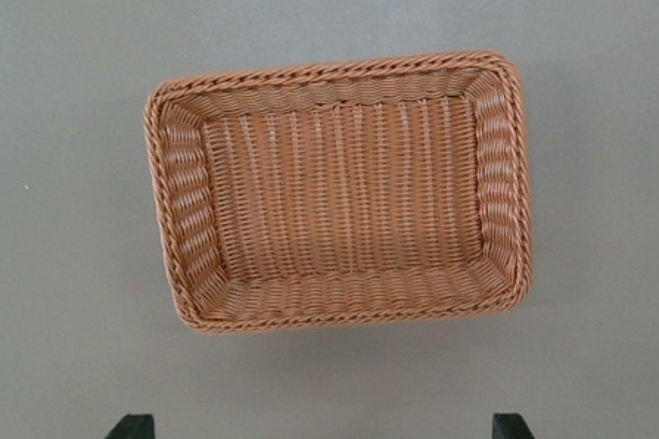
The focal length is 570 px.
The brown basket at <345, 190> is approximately 24.1 cm in width.
